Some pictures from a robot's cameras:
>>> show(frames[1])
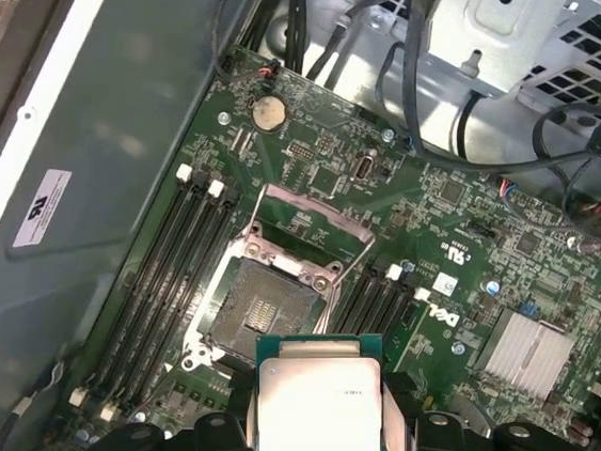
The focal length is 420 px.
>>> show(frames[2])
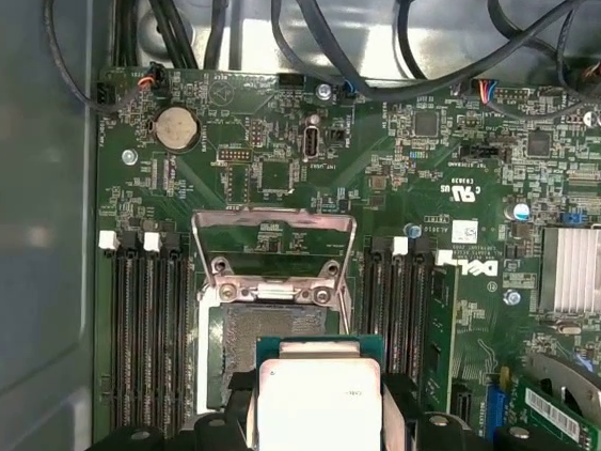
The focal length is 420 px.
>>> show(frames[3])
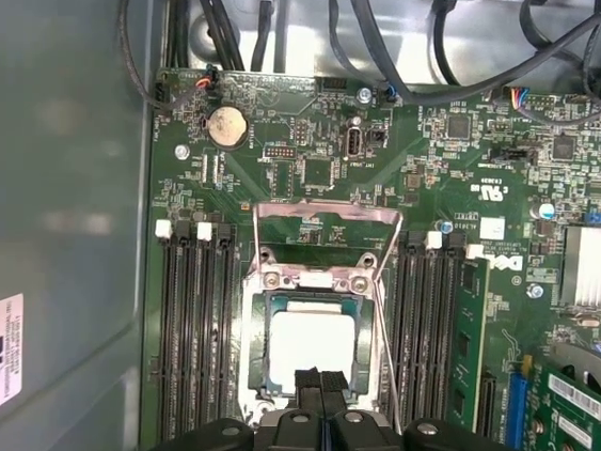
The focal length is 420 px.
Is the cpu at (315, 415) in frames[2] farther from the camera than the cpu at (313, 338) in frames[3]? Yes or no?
no
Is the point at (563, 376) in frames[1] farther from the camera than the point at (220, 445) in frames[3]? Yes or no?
yes
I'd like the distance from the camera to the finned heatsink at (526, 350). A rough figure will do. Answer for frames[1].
26 cm
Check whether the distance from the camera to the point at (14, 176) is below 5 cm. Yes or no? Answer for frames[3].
no
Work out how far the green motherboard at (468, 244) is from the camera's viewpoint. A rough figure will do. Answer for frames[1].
27 cm
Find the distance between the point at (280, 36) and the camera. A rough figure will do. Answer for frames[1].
28 cm
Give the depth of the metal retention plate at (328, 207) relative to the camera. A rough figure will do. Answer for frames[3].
22 cm
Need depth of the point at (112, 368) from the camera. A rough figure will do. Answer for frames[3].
20 cm
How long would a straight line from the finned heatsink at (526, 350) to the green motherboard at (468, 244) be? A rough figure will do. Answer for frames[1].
7 cm
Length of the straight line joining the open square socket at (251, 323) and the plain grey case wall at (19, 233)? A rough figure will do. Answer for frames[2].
11 cm
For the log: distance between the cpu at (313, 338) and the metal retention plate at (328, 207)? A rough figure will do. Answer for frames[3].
7 cm
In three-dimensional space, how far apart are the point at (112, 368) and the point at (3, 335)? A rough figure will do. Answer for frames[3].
9 cm
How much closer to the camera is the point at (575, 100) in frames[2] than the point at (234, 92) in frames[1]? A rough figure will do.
5 cm
